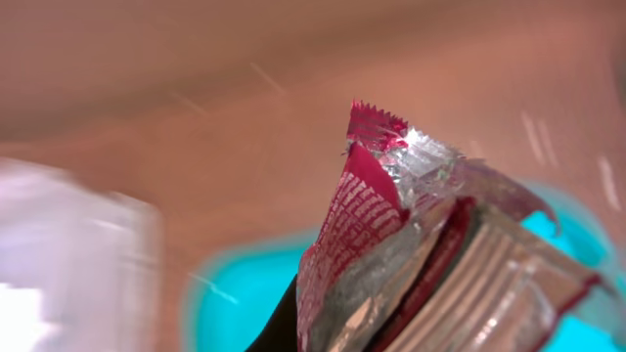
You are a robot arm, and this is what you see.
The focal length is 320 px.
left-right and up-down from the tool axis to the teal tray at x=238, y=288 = 6.2 cm left; 12.6 cm down.
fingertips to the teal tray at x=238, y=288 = 18.7 cm.
